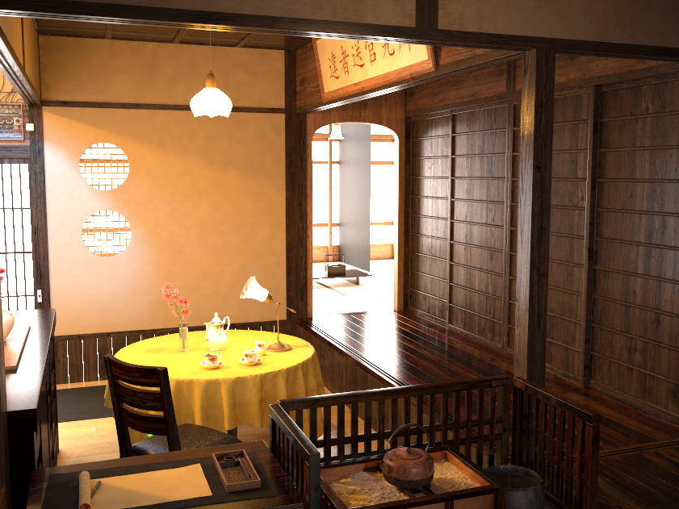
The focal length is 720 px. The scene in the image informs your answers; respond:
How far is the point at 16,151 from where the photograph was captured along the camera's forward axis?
19.9ft

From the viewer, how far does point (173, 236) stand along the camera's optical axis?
21.7 feet

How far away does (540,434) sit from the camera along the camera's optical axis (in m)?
3.14

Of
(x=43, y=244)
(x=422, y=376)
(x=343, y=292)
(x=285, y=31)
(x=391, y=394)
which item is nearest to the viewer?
(x=285, y=31)

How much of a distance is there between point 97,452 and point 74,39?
3.50 metres

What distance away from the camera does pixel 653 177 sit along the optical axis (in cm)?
422

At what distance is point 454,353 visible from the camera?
5.73 metres

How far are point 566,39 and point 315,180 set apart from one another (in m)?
12.6

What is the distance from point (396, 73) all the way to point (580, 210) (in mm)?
1531

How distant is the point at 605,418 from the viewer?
4.22 meters

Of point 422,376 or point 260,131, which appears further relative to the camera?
point 260,131

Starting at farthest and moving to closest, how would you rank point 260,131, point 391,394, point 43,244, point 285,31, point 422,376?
point 260,131, point 43,244, point 422,376, point 391,394, point 285,31

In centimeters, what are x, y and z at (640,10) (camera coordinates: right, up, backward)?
(144, 117, -340)

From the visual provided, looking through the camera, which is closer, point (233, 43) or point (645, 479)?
point (645, 479)

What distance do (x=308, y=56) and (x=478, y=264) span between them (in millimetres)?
2394

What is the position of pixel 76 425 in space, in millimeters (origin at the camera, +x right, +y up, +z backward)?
(-1964, -1277, -5358)

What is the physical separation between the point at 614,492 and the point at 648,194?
6.12 ft

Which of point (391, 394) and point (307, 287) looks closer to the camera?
point (391, 394)

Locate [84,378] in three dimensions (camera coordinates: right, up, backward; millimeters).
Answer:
(-2297, -1119, -6462)

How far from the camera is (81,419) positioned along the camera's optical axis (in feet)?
18.0

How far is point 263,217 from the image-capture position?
6.87 meters

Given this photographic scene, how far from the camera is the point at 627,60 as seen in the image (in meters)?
4.29

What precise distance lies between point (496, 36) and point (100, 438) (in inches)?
151
